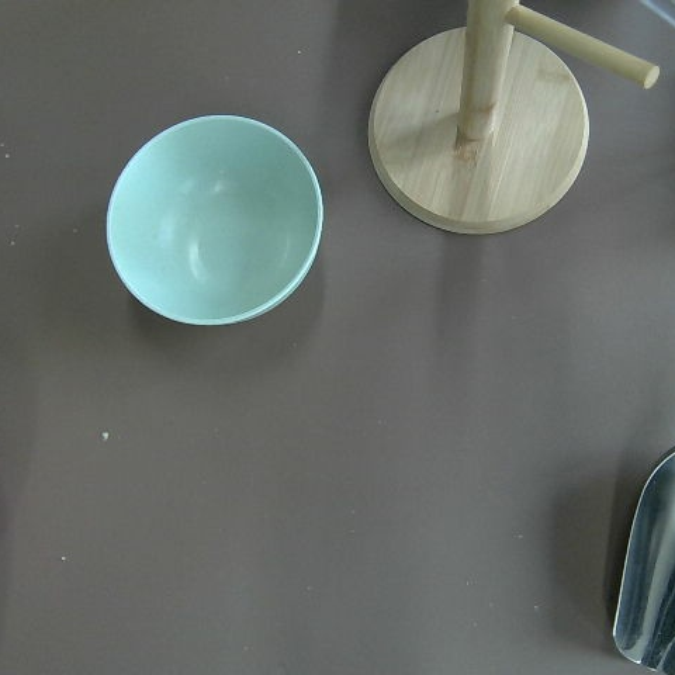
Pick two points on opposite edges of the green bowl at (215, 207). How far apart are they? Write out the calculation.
True span ≈ 13.2 cm
Opposite edges: (107, 220), (321, 220)
Span in the image = 321 − 107 = 214 px
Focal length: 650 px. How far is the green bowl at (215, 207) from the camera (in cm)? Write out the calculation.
Distance = focal length × true span ÷ span in the image = 650 × 13.2 ÷ 214 = 40.1 cm
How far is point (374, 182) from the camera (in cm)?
45.3
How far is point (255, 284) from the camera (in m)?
0.434
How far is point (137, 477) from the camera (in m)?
0.428
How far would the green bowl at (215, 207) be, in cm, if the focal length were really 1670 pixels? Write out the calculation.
Distance = focal length × true span ÷ span in the image = 1670 × 13.2 ÷ 214 = 103.0 cm
